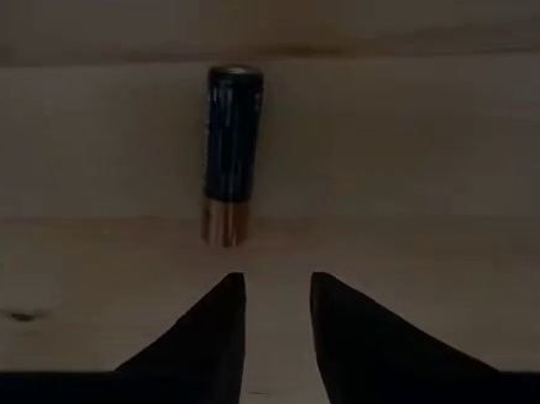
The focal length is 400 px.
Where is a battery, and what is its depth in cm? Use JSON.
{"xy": [233, 79], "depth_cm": 9.7}
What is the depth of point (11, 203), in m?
0.13
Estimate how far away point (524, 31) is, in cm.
10.1
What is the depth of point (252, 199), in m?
0.13
